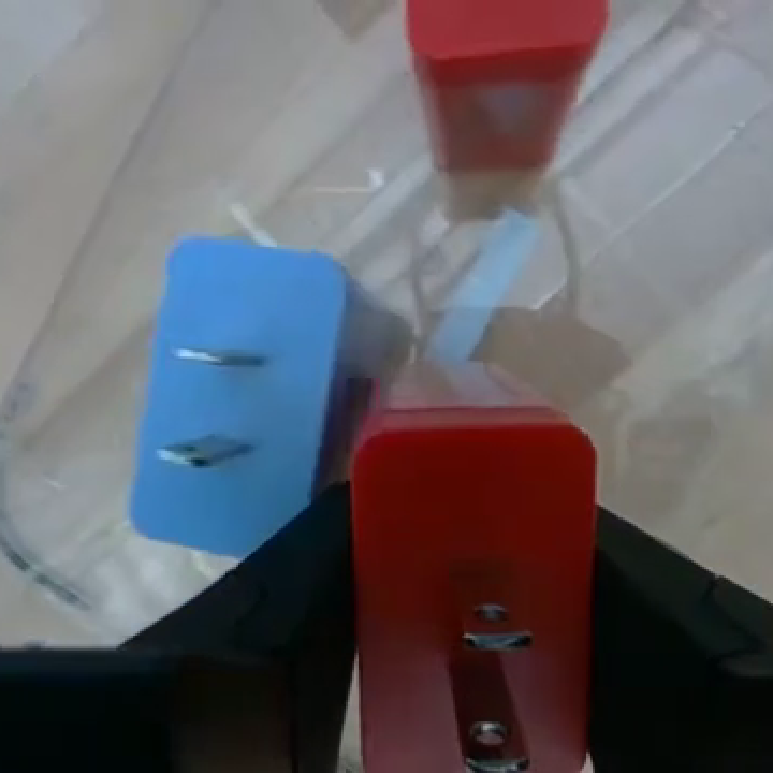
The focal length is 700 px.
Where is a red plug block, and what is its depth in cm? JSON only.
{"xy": [471, 563], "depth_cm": 7.7}
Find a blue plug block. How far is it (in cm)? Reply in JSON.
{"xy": [237, 419], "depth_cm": 9.9}
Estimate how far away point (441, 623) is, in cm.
7.8
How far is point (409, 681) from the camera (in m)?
0.079
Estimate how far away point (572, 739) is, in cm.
8.1
